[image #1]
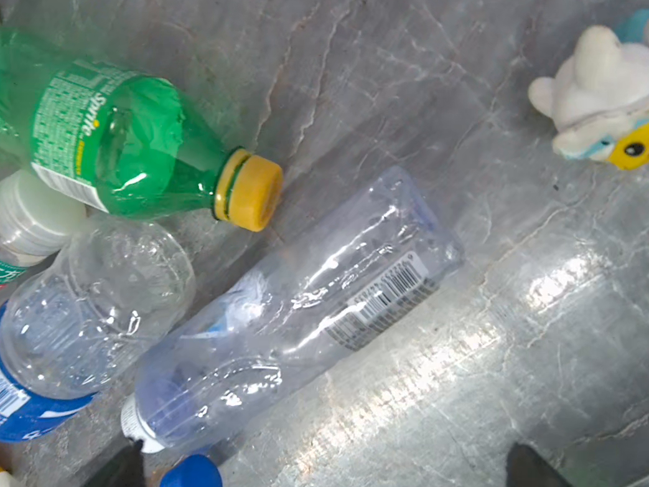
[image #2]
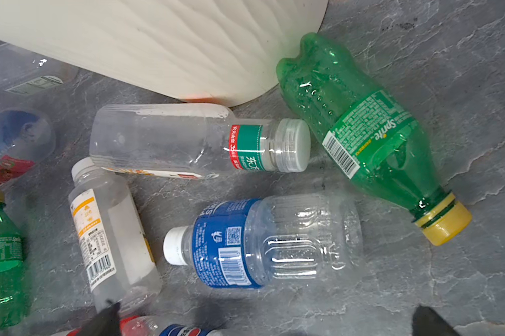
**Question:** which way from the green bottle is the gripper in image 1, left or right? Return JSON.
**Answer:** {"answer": "right"}

